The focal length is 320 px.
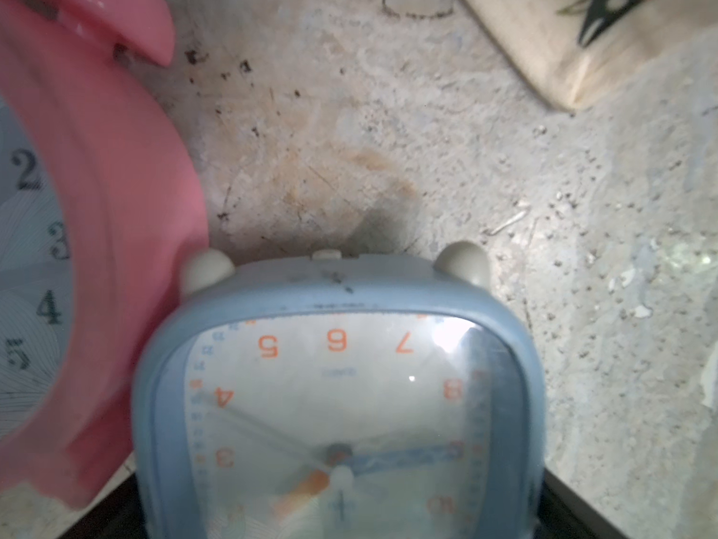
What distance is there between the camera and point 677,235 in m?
0.107

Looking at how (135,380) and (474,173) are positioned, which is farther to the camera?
(474,173)

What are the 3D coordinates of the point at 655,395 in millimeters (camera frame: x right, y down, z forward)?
(103, 41, 119)

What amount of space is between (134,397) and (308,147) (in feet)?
0.233

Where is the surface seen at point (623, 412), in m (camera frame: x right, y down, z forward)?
(0.093, 0.047, 0.119)

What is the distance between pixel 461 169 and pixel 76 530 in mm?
120

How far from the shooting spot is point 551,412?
0.115 m

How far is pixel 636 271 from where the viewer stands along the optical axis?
10.8cm

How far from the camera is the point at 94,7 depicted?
5.9 centimetres

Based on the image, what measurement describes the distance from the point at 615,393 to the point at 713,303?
1.60 inches

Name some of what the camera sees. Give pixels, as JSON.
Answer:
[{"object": "pink clock", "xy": [110, 228]}, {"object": "blue alarm clock", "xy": [332, 377]}]

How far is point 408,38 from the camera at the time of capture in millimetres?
88

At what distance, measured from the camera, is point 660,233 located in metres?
0.106

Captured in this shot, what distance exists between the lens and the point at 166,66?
80 millimetres

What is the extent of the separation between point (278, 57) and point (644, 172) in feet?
0.364

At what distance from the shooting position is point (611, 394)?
117mm

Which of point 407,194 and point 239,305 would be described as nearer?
point 239,305

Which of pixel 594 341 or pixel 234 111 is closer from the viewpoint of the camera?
pixel 234 111
